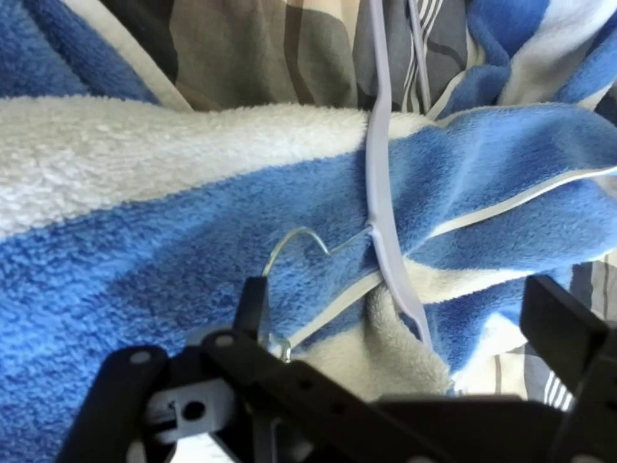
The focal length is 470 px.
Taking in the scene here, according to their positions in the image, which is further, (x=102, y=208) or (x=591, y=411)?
(x=102, y=208)

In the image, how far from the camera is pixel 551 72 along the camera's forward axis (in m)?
0.40

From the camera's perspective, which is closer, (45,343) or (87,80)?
(45,343)

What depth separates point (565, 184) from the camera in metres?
0.32

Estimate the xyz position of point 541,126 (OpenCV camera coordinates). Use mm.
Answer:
(162, -73, 328)

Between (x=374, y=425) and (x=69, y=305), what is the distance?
79 mm

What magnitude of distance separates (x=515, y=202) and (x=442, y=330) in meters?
0.09

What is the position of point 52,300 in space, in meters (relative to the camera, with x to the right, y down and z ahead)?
(-0.060, 0.016, 0.111)

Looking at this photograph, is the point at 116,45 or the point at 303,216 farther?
the point at 303,216

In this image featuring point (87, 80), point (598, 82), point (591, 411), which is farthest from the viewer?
point (598, 82)

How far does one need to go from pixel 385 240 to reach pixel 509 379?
0.29m

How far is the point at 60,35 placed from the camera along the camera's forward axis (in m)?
0.14

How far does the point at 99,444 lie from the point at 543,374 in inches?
19.58

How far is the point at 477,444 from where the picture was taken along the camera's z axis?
8.4 centimetres

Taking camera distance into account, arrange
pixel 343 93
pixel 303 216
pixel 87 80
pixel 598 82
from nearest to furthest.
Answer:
pixel 87 80
pixel 303 216
pixel 343 93
pixel 598 82

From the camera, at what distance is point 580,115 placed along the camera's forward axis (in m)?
0.34

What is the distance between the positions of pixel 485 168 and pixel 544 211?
0.159 ft

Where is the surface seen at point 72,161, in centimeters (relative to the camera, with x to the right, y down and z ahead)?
(-5.7, -1.7, 11.4)

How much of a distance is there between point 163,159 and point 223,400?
0.217ft

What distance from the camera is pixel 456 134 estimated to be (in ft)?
0.93

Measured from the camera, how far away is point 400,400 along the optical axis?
97mm

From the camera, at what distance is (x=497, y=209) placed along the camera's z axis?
0.30 meters

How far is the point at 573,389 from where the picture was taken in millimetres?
131
